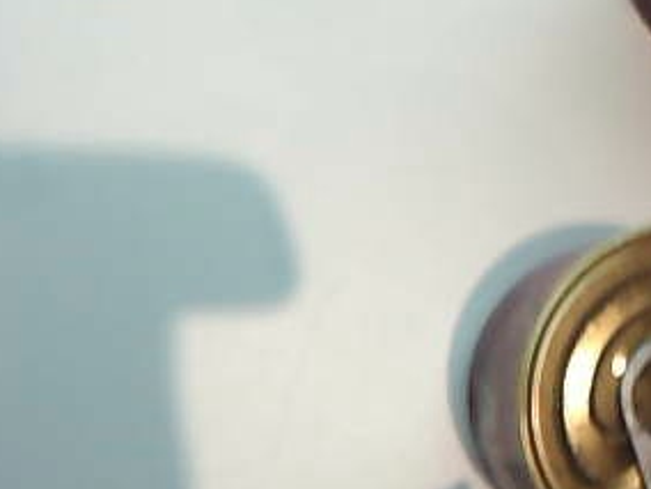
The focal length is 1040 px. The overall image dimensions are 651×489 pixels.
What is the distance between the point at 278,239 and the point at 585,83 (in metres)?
0.062

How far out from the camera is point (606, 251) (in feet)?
0.479

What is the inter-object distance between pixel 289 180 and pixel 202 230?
0.017 meters

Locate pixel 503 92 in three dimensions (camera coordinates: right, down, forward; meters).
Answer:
(0.031, -0.027, 0.183)

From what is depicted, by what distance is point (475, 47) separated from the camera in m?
0.184

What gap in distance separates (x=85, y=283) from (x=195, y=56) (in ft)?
0.135

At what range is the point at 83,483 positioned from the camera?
6.74 inches

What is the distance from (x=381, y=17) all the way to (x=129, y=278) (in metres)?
0.061

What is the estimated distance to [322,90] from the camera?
18.0cm

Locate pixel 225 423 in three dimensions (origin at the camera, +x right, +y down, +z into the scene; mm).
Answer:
(-16, 29, 174)

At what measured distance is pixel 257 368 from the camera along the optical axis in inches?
6.89

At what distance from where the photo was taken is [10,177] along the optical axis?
0.174m

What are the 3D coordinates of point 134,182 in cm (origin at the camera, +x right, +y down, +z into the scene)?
(-3.1, -1.0, 17.6)

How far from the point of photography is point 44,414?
0.562 ft

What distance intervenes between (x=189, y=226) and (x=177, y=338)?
1.8 centimetres

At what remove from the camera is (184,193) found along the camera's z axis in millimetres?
177

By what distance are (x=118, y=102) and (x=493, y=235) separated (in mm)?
66

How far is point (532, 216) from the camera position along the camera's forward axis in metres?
0.182
